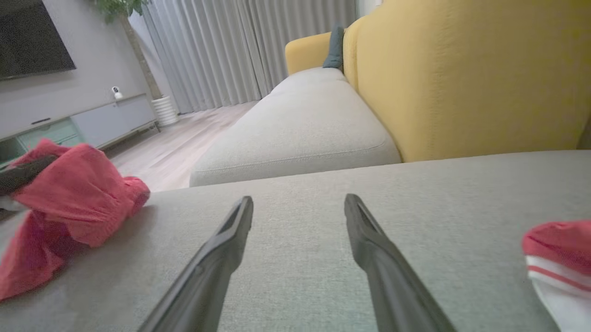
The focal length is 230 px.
<question>Is the yellow backrest at (461,78) further back in the scene than the point at (297,101)?
A) Yes
B) No</question>
<answer>B)</answer>
<question>Is the point at (73,76) further back in the scene than the point at (521,125)?
A) No
B) Yes</question>
<answer>B)</answer>
<question>Is the point at (163,272) further back in the scene than the TV cabinet at (93,120)?
A) Yes
B) No</question>
<answer>B)</answer>
<question>Is the point at (76,134) further back in the scene than the point at (331,20)?
A) Yes
B) No</question>
<answer>B)</answer>
